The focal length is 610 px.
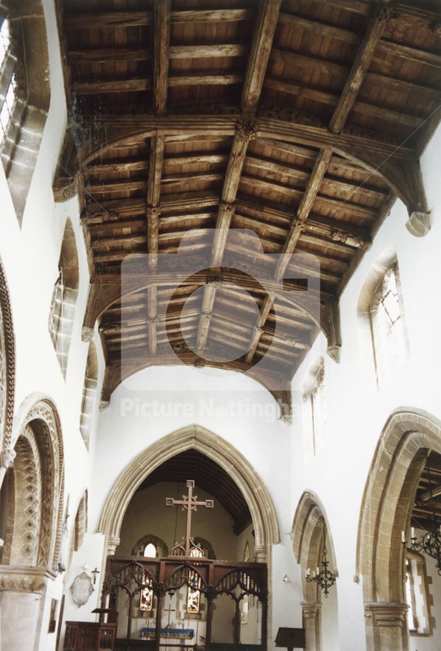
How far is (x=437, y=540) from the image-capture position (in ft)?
20.6

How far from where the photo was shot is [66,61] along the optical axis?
19.3ft

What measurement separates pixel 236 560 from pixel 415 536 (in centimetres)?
660

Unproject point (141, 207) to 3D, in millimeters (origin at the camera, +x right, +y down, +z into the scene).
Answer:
(-1063, -1582, 8133)

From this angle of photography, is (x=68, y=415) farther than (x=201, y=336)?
No

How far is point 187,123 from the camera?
267 inches

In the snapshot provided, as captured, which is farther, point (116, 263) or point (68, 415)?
point (116, 263)

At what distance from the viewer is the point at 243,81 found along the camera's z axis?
6566 millimetres

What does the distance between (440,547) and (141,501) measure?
37.8 ft

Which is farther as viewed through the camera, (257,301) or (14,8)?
(257,301)

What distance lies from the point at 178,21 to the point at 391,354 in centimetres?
448

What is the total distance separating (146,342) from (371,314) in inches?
194

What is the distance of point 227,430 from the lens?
39.1 feet

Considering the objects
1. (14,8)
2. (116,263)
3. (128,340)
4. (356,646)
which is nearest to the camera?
(14,8)

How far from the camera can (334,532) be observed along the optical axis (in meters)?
8.80

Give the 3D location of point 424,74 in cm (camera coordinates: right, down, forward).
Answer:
(210, -258, 625)

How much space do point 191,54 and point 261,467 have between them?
7.87m

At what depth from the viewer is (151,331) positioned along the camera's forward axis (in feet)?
36.8

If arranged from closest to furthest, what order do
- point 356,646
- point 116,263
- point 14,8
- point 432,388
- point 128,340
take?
point 14,8, point 432,388, point 356,646, point 116,263, point 128,340

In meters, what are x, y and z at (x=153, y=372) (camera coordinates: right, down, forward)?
(-1.36, 0.96, 12.30)

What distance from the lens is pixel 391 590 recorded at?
739 centimetres

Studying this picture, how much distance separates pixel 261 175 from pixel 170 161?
127cm

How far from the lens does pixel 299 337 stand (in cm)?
1104
